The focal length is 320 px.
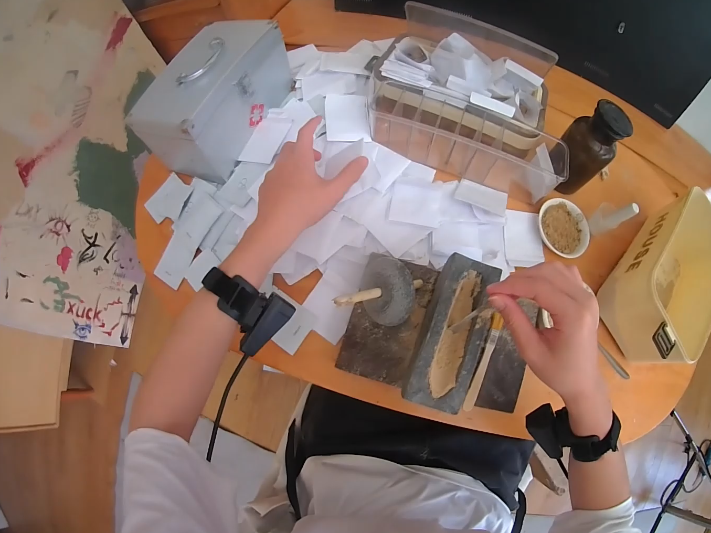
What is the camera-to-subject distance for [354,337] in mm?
365

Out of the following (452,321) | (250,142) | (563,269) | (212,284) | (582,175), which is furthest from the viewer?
(250,142)

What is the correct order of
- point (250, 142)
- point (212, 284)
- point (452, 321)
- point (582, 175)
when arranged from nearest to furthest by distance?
point (212, 284)
point (452, 321)
point (582, 175)
point (250, 142)

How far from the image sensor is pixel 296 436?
51.0 cm

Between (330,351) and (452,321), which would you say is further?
(330,351)

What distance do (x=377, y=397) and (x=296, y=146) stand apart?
31.3cm

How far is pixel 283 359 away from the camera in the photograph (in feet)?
1.297

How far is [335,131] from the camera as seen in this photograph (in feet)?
1.426

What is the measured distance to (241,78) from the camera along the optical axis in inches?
14.64

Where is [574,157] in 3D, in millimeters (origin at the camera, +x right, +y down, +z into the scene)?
(301, -156, 355)

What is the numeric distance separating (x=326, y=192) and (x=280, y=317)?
0.135 metres

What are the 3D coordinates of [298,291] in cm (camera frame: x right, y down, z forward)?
(-7.5, 3.3, 41.9)

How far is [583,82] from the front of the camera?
77.4 cm

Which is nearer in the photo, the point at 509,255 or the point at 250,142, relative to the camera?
the point at 509,255

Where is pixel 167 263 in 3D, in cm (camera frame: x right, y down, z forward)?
(-29.0, -0.6, 43.8)

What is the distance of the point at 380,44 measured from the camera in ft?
1.704

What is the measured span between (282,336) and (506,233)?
33.5cm

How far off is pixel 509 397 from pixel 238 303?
0.319 meters

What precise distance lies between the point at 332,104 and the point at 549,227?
1.217ft

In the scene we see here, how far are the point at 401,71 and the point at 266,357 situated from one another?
0.435m

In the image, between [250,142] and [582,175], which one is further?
[250,142]

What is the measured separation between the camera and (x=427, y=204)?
414 millimetres

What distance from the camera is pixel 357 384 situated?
0.387 meters
